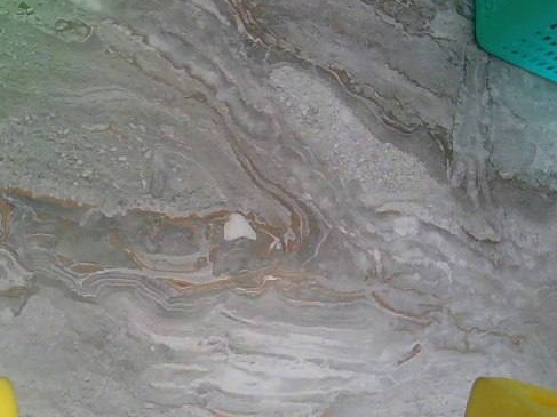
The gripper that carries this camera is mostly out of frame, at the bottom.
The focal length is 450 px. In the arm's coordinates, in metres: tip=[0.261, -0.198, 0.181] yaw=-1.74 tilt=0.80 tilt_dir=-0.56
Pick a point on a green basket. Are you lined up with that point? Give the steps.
Green basket: pixel (534, 5)
Where the gripper would land, going straight down: (129, 379)
Gap right in the image: about 0.275 m
Gap up in the image: about 0.269 m
Image right, in the arm's axes = (cos(yaw), sin(yaw)) = (cos(-1.74), sin(-1.74)) = (-0.168, -0.986)
Image up, in the arm's axes = (-sin(yaw), cos(yaw)) = (0.986, -0.168)
Move = gap right * image right + gap up * image up = 0.275 * (-0.168, -0.986) + 0.269 * (0.986, -0.168) = (0.219, -0.316) m
New position = tip + move = (0.261, -0.198) + (0.219, -0.316) = (0.480, -0.514) m
Length of the move = sqrt(0.219^2 + (-0.316)^2) = 0.384 m
Lined up (within 0.02 m)? 0.384 >= 0.02, so no
